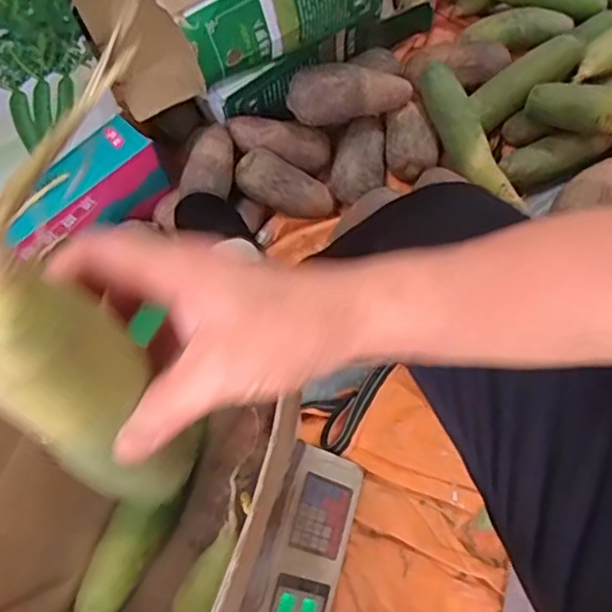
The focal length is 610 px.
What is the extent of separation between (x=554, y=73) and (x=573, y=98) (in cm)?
7.2

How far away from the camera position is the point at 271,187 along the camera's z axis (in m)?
0.797

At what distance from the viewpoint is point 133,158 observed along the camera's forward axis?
762 mm

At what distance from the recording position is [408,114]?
83.4cm

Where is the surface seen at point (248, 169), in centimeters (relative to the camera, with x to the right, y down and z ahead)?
(-7.4, -17.4, 78.4)

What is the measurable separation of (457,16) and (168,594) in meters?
0.926

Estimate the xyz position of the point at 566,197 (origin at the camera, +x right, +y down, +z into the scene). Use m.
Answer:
(0.336, -0.140, 0.792)

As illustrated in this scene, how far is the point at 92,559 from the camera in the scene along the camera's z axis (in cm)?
55.6

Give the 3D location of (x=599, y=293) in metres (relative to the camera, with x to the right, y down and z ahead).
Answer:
(0.131, -0.005, 0.273)

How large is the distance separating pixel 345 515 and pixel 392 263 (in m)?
0.492

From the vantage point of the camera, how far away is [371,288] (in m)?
0.254

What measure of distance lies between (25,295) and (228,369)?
0.284 ft

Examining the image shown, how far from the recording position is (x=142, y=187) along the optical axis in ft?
2.564

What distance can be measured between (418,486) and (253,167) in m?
0.441

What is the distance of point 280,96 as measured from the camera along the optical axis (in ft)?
2.791

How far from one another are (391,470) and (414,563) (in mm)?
103

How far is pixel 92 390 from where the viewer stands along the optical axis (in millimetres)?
229

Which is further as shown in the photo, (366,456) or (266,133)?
(266,133)

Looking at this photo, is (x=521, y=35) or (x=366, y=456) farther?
(x=521, y=35)

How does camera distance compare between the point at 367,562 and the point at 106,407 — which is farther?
the point at 367,562

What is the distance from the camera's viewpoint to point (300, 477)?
2.149 ft

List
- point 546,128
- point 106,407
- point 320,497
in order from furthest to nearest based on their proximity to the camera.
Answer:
1. point 546,128
2. point 320,497
3. point 106,407

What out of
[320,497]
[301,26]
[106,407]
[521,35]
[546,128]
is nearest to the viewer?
[106,407]
